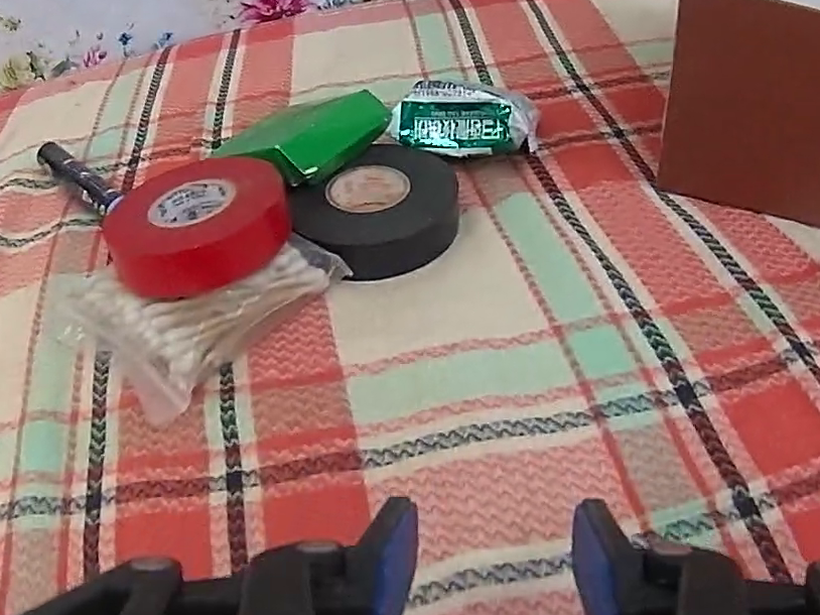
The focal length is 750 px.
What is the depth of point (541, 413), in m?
0.243
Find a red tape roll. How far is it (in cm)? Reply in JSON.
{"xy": [197, 231], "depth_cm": 24.6}
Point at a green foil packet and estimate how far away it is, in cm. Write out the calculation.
Pixel: (464, 120)
Endpoints: (393, 113), (536, 128)
Apparent size = sqrt((536 - 393)^2 + (128 - 113)^2) = 144 px
Actual size: about 6.5 cm
Depth = focal length * actual size / apparent size = 750 * 6.5 / 144 = 33.9 cm
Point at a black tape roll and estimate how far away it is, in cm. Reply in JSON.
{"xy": [374, 211], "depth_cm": 29.5}
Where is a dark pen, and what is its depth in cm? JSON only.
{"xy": [77, 172], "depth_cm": 32.5}
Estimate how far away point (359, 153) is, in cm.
32.6
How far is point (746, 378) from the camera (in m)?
0.254
